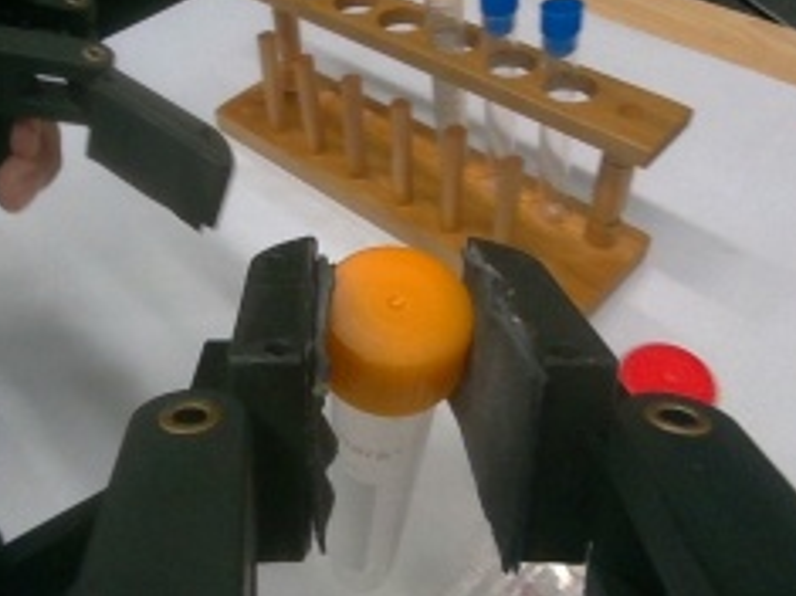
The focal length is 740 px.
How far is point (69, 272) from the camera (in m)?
0.38
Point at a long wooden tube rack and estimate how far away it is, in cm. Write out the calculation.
Location: (442, 194)
Edge pixels: (263, 66), (624, 203)
Apparent size = sqrt((624 - 263)^2 + (203 - 66)^2) = 386 px
True size: about 19.0 cm
Depth = focal length * true size / apparent size = 740 * 19.0 / 386 = 36.4 cm
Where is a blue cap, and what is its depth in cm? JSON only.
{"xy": [560, 5], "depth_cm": 27.9}
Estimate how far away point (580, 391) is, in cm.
7.3
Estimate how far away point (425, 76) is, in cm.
47.6
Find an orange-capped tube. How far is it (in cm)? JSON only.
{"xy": [401, 306], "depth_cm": 9.3}
